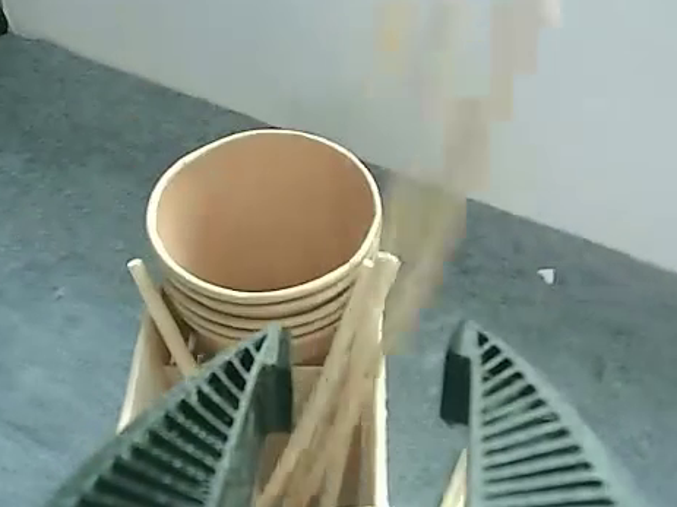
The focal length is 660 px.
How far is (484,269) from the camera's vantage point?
1.415 feet

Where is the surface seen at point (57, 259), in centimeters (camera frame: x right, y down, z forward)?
(-18.6, 0.4, 44.0)

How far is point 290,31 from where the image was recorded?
464 millimetres

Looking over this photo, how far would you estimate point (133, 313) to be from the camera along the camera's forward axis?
0.409 meters

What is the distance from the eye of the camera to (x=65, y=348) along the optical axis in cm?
39.2

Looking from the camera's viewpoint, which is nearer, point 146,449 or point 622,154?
point 146,449

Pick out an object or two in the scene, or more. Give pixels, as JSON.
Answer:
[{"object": "basket", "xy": [152, 376]}, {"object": "cups", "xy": [265, 216]}]

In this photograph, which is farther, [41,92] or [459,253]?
[41,92]

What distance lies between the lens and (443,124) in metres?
0.447

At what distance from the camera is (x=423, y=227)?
0.459m

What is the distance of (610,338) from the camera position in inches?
15.54

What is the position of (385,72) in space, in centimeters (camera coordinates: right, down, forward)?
(3.2, -12.4, 44.3)

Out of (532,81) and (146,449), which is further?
(532,81)

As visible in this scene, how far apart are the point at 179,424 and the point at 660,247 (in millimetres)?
396

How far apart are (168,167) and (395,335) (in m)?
0.227

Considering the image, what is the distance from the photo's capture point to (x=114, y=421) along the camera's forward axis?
36.0 cm

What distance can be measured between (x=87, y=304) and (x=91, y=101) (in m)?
0.228

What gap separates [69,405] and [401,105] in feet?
0.921
